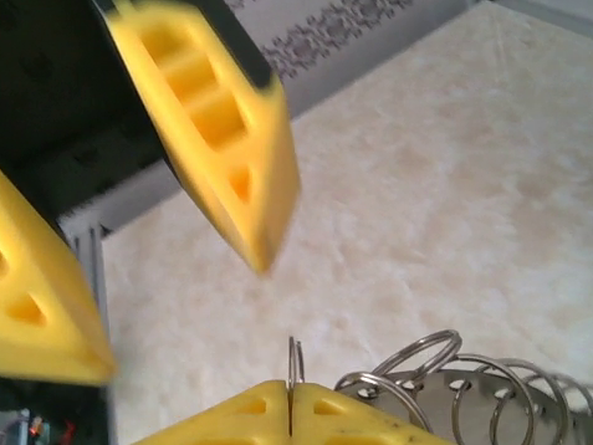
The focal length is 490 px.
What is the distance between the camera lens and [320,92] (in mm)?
797

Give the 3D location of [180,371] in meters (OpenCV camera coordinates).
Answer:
(-0.126, 0.161, 0.528)

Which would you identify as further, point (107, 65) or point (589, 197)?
point (589, 197)

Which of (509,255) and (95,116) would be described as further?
(509,255)

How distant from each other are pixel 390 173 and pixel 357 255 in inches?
4.82

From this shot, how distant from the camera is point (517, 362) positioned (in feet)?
1.262

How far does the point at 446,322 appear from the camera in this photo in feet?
1.442

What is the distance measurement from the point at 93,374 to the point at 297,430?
0.041 m

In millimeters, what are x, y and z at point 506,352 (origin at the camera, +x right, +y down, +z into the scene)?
(173, 107, 401)

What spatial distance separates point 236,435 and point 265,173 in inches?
1.95

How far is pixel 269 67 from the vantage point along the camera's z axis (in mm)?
107

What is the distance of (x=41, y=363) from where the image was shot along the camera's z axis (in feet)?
0.288

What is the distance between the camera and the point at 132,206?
798 millimetres

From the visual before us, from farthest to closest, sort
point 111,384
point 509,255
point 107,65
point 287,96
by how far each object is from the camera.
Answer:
point 287,96, point 111,384, point 509,255, point 107,65

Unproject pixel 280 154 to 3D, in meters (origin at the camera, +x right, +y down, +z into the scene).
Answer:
(-0.003, -0.014, 0.104)

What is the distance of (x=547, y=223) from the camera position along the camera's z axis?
18.19 inches

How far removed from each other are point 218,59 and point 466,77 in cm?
61.9

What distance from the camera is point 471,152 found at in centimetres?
56.2

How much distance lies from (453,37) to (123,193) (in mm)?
560

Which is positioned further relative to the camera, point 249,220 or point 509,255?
point 509,255

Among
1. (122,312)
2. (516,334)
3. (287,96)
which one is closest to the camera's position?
(516,334)

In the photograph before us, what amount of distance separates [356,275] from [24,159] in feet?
1.348

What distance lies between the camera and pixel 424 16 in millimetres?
795
